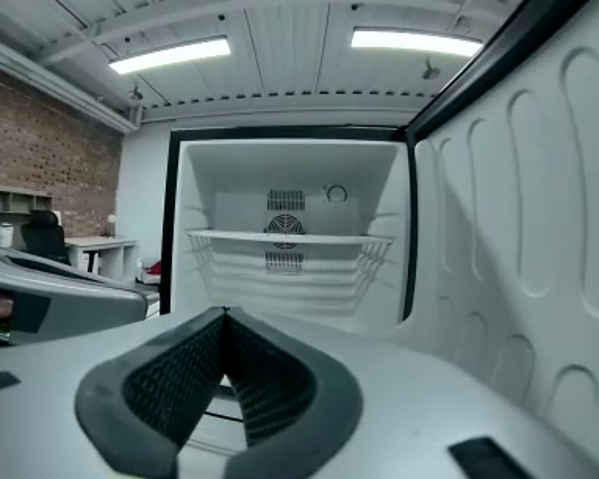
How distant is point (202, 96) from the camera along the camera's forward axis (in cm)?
283.2

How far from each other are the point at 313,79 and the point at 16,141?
12.143 feet

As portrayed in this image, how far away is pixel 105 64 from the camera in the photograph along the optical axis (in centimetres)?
159.4

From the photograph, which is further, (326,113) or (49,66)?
(326,113)

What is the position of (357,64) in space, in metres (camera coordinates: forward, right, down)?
(2.347, 0.796, -1.946)

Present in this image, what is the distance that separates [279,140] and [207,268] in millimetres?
338

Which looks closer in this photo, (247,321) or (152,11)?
(247,321)

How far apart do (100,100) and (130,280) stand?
2854 millimetres

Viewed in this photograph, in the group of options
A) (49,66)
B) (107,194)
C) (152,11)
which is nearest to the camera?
(152,11)

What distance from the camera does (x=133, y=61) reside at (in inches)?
53.55

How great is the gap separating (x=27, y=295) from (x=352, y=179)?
1.860 ft

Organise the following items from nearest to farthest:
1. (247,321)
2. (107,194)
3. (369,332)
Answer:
(247,321) → (369,332) → (107,194)

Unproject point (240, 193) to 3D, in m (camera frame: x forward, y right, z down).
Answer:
(0.556, -0.143, -0.112)

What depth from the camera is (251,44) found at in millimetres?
1866

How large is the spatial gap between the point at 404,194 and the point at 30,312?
43.2 cm

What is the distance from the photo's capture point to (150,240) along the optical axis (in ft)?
10.404

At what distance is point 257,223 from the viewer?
56.8cm

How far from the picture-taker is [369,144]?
368 mm

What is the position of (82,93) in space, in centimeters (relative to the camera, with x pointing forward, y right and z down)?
(165.5, -253.7, -171.4)

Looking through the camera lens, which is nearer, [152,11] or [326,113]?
[152,11]

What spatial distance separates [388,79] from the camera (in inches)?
103.92

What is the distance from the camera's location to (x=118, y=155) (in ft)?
9.701

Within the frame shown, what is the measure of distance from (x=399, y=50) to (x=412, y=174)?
2.718 metres
